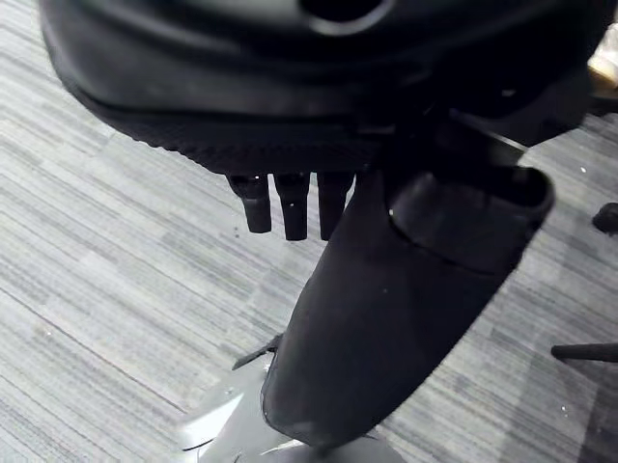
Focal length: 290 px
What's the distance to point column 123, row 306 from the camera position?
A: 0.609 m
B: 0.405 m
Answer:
A
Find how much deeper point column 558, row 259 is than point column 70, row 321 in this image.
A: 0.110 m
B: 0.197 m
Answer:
A
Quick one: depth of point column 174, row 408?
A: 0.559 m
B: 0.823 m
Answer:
A
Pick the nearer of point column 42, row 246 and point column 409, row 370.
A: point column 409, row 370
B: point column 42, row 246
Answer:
A
